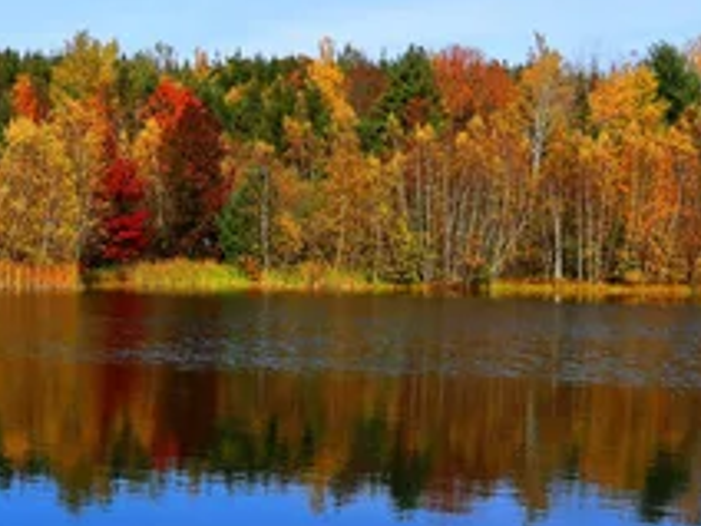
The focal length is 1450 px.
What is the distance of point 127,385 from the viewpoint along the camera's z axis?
3205 cm

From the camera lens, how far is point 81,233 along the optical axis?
72.1 m

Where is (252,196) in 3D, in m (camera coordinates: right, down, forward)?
(-5.33, -3.59, 78.66)

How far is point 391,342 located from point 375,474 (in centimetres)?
2124

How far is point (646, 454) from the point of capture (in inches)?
1020

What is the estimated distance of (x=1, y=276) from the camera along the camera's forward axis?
217 feet

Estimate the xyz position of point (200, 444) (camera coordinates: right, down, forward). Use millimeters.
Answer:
(-2615, 3141, 25152)

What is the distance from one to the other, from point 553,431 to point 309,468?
6.26m

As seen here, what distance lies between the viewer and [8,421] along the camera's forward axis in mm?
26674

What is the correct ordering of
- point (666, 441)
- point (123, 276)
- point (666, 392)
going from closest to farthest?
point (666, 441) → point (666, 392) → point (123, 276)

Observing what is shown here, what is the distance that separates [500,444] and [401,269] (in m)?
53.4

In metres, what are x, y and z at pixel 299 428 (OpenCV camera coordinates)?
(-0.98, 3.07, 27.29)

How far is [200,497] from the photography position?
2087 centimetres

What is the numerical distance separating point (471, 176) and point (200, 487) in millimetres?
60150

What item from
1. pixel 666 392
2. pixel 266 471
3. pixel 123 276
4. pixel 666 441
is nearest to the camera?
pixel 266 471

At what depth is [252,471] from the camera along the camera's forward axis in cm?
2295

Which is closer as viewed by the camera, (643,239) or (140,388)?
(140,388)

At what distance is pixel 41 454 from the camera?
23.6m

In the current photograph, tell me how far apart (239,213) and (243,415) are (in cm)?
5040

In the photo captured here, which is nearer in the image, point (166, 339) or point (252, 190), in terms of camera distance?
point (166, 339)

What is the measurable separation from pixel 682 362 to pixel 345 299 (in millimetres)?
28471

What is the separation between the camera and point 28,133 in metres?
71.9

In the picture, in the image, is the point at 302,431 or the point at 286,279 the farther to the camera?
the point at 286,279
